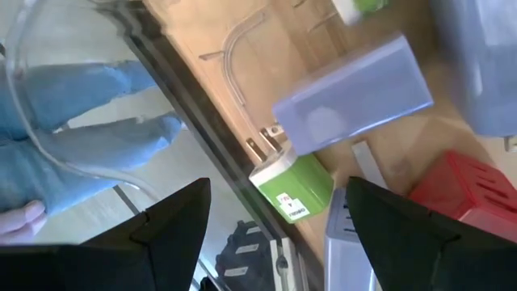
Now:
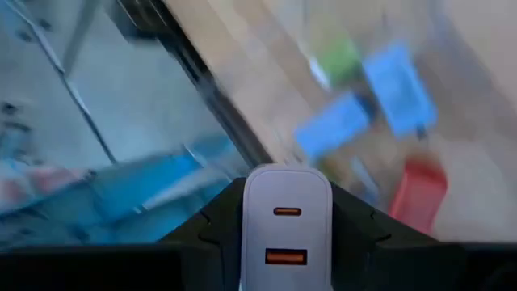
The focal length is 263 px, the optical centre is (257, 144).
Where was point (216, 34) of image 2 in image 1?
out of view
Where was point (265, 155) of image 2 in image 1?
[216, 112]
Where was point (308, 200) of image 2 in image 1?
moved
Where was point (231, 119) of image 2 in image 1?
[157, 47]
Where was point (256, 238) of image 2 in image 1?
moved
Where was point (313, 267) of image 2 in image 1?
moved
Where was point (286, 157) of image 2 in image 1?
[249, 118]
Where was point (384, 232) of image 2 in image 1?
on the gripper
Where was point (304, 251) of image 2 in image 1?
moved
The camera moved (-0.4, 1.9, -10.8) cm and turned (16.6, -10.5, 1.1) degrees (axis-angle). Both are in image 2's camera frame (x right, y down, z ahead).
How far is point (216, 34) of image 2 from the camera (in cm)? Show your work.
Match in image 1: out of view, so can't triangulate
Depth ~ 29.1 cm
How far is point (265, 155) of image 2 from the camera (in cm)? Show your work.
Match in image 1: (216, 112)
Lens distortion: small
With the camera's turn undone = (216, 112) rotated by (-16.6, 10.5, -1.1) degrees = (265, 189)
Parallax in y = 189 - 155 = 34 px
Pixels from centre = 189 - 144 = 45 px
Depth = (focal length * move down - pixels from centre * move ahead) / parallax = (263 * 1.9 - 45 * (-10.8)) / 34 = (499.7 - (-486)) / 34 = 985.7 / 34 = 29.0 cm
